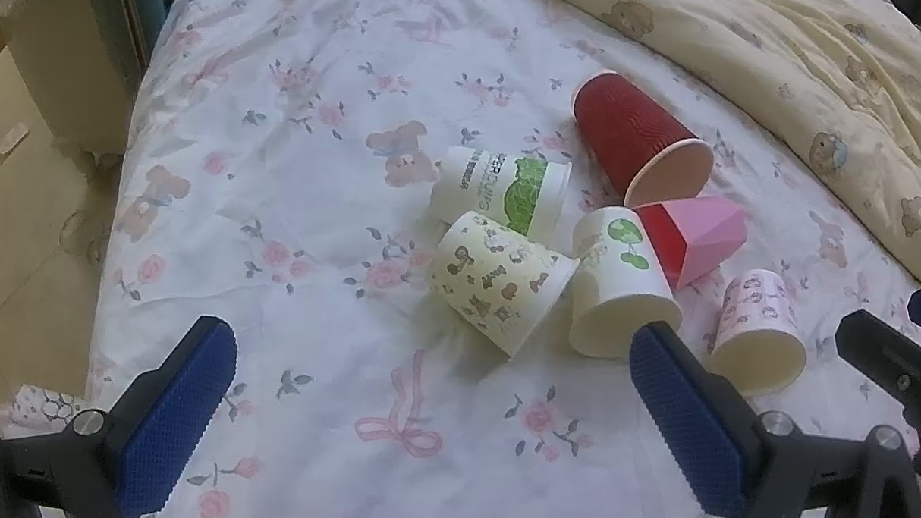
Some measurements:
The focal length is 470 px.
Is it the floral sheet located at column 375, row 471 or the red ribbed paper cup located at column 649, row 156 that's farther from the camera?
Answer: red ribbed paper cup
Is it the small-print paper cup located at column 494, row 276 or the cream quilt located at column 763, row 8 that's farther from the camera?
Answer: cream quilt
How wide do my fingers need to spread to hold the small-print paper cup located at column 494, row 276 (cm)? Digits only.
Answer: 7.0
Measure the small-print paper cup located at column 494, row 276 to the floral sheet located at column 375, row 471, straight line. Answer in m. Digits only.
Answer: 0.125
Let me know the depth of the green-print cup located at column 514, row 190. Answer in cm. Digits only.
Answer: 28.6
